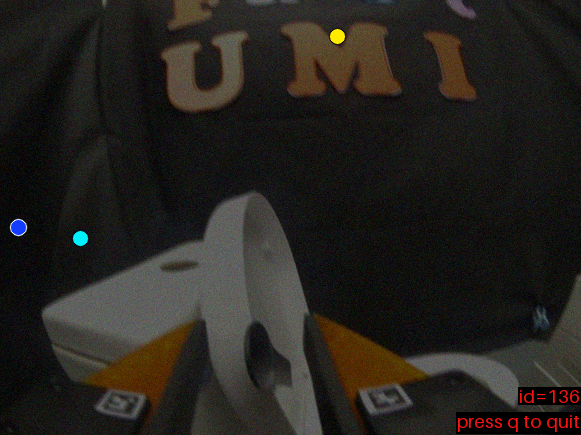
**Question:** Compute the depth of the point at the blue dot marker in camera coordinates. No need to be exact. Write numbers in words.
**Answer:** Sixty-two centimetres

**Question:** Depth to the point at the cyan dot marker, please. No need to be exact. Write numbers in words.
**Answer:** Eighty-four centimetres

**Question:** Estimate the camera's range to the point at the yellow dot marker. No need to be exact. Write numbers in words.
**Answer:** Eighty-five centimetres

